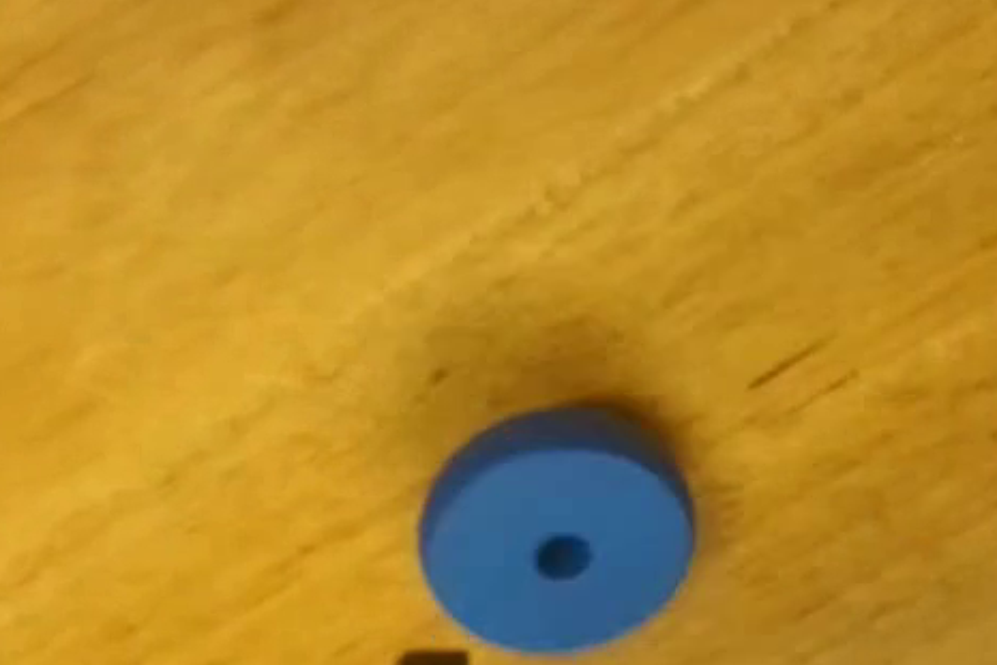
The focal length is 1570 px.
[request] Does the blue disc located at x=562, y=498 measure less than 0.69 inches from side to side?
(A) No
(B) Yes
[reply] (A) No
